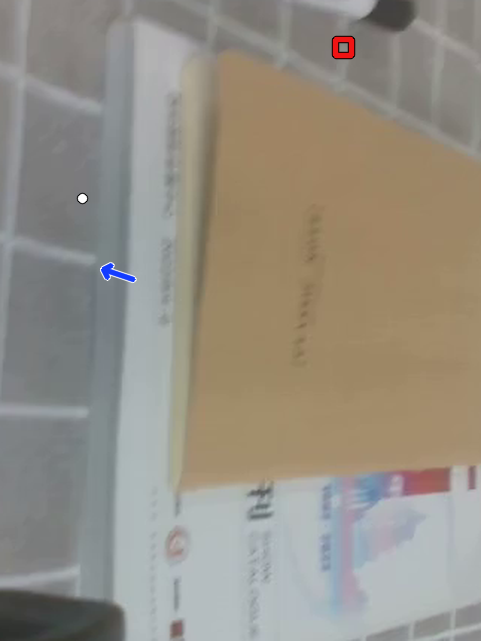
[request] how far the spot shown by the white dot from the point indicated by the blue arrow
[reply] approx 28 mm
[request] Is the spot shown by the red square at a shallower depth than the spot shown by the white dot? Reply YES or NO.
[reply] NO
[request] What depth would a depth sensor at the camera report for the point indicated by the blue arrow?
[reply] About 299 mm.
